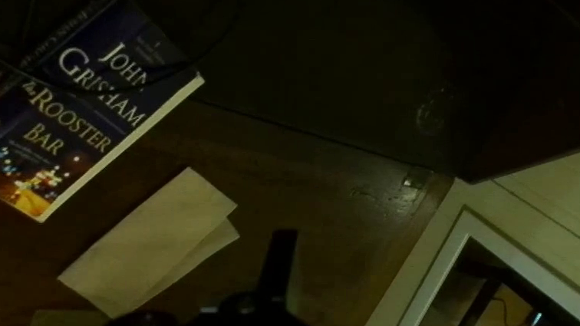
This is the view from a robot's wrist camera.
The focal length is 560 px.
Quick one: depth of the spot at pixel (x=578, y=165)? Tell me briefly.
=> Depth: 108.7 cm.
Measured from the camera, is the spot at pixel (x=168, y=8) farther than the spot at pixel (x=219, y=185)? (Y/N)
=> N
What's the as-the-crow-flies distance from the spot at pixel (x=578, y=165) to the spot at pixel (x=219, y=185)? Tell me briefly.
=> ~80.3 cm
Give me the direct distance from the spot at pixel (x=75, y=248) to the spot at pixel (x=327, y=84). Answer in a sentence.
=> It comes to 31.2 cm.
From the camera, how far is the spot at pixel (x=327, y=84)? Tell me briefly.
=> Roughly 63.4 cm from the viewpoint.
Distance of the spot at pixel (x=164, y=168) from the lens? Tell me briefly.
=> 58.8 cm, roughly.
Taking depth into account, what's the distance between the spot at pixel (x=168, y=8) and the spot at pixel (x=164, y=168)? Answer in a sentence.
=> I get 16.1 cm.
Looking at this photo, what's the depth of the spot at pixel (x=75, y=248)? Tell me briefly.
=> Depth: 58.7 cm.
